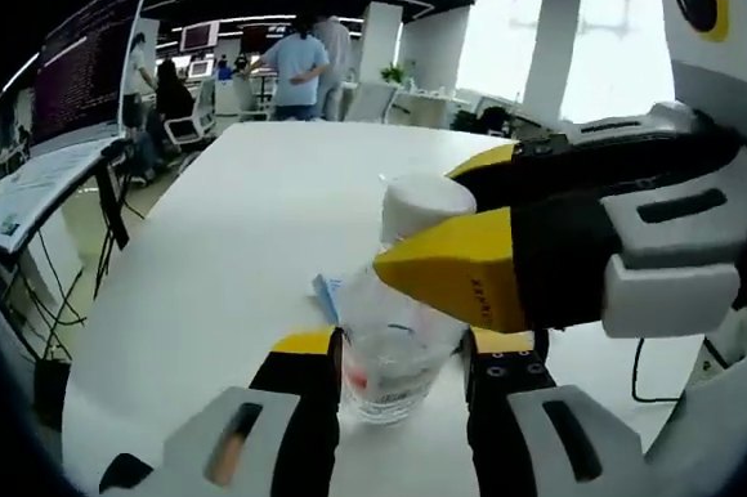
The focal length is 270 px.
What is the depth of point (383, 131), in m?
0.96
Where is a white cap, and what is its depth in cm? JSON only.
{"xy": [420, 200], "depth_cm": 8.3}
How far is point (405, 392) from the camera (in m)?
0.12
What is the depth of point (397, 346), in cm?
10.1
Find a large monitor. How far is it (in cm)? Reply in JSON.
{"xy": [202, 35], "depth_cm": 205.7}
